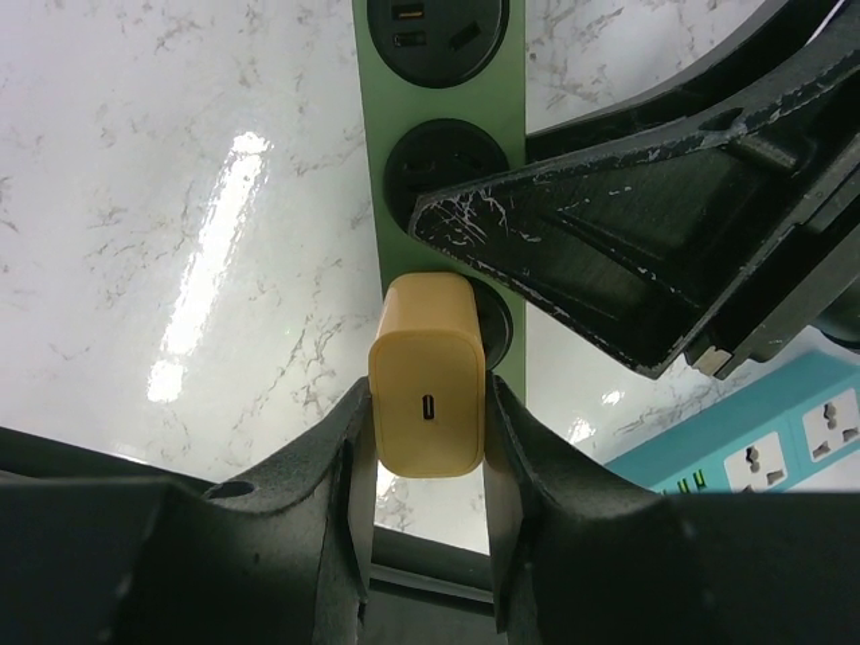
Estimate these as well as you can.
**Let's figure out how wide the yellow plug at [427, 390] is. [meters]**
0.028 m.

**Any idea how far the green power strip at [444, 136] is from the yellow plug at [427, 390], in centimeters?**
7.0 cm.

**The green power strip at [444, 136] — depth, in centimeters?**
14.4 cm.

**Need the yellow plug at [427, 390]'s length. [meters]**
0.058 m.

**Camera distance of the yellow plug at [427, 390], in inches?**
5.0 in.

